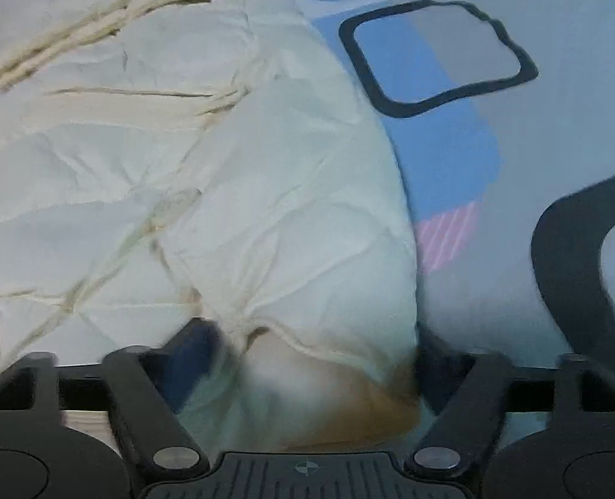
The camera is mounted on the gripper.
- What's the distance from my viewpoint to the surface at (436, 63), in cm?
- 23.9 cm
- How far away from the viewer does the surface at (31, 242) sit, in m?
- 0.172 m
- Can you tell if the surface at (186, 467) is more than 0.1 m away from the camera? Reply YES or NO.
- NO
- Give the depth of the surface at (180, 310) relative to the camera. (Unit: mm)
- 145 mm
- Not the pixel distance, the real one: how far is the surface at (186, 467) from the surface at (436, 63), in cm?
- 24.8 cm
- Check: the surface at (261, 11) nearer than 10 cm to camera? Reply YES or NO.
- NO
